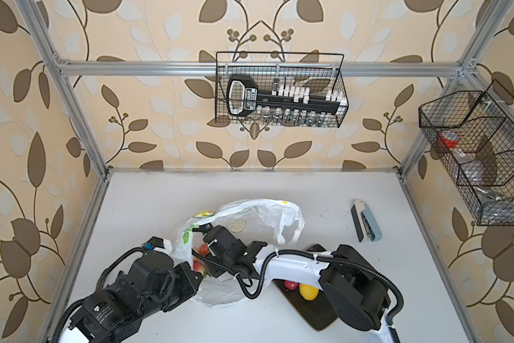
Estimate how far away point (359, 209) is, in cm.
106.6
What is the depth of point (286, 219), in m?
0.747
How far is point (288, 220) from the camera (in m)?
0.749
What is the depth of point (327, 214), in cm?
110.1
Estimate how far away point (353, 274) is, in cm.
58.9
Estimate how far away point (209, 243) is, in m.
0.748
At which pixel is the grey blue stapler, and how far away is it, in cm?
(363, 220), 104.3 cm
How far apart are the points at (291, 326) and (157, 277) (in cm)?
48.5
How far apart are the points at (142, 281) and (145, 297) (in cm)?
4.2
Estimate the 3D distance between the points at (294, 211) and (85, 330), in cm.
50.0
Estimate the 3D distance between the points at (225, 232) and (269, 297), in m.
0.281
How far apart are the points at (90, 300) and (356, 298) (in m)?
0.436
